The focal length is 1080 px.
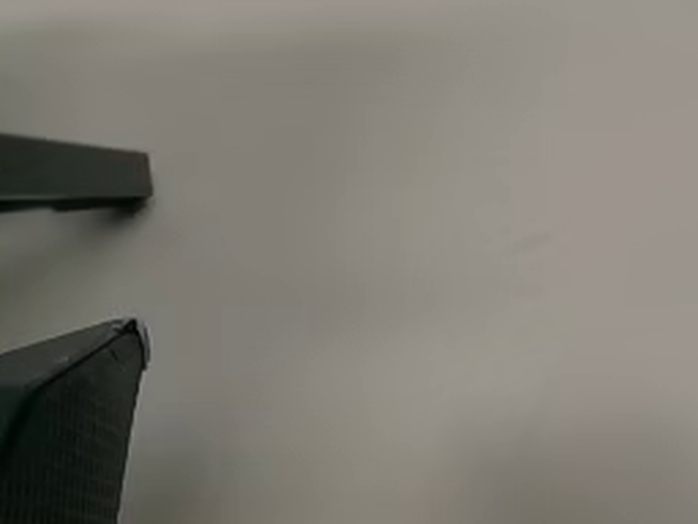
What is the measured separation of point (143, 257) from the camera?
0.21 m

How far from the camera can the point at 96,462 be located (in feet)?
0.30

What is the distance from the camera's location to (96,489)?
0.09 meters

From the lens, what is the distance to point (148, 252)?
0.21 meters

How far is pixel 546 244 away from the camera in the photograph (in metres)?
0.20

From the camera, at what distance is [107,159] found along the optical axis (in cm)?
19.9
